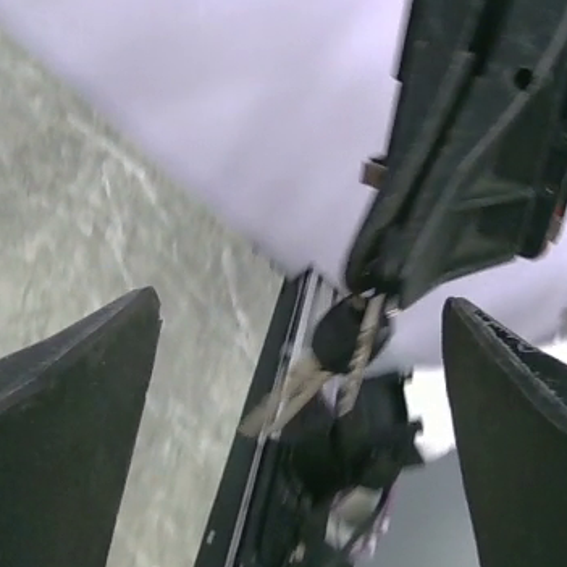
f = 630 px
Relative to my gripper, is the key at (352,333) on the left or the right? right
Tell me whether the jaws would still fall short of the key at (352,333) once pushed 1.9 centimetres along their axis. No
